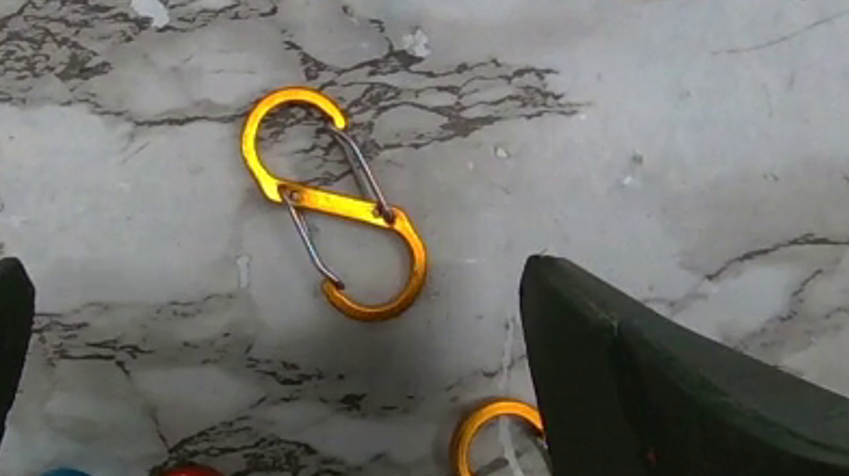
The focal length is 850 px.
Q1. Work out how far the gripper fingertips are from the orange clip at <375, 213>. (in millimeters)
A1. 31 mm

